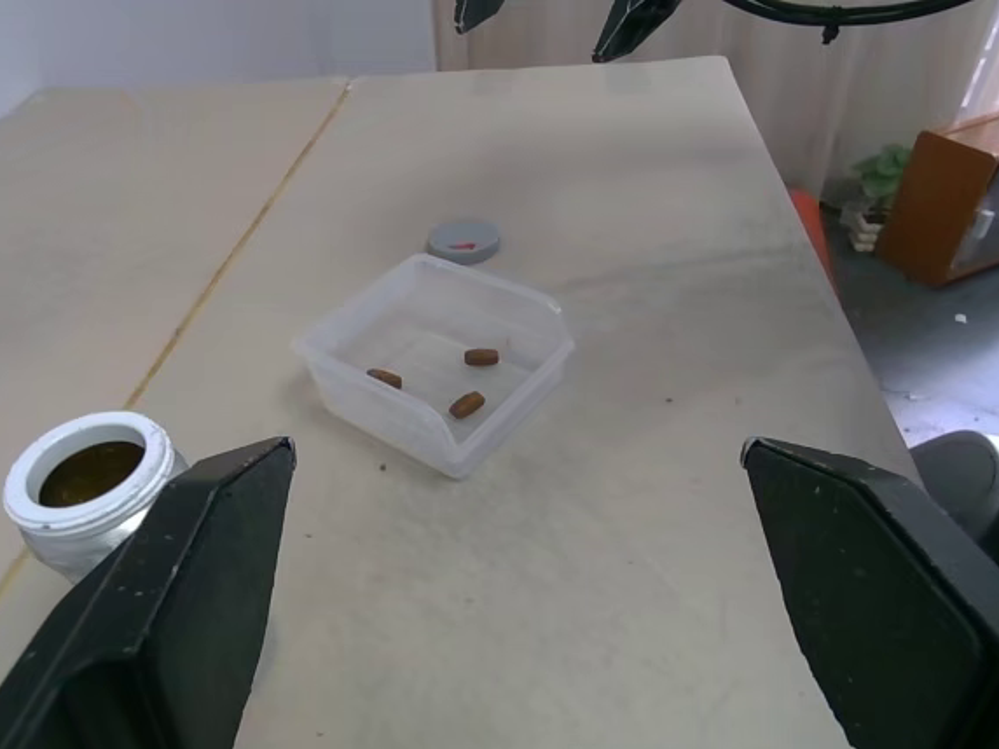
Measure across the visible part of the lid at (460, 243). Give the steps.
True span ≈ 4.9 cm
Opposite edges: (427, 243), (500, 243)
Span in the image = 500 − 427 = 73 px
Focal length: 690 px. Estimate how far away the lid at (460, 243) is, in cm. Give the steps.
Depth = focal length × true span / span in the image = 690 × 4.9 / 73 = 46.3 cm
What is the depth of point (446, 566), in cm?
28.2
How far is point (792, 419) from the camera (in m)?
0.328
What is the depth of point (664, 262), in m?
0.432
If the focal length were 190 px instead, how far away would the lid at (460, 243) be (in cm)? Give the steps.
Depth = focal length × true span / span in the image = 190 × 4.9 / 73 = 12.8 cm
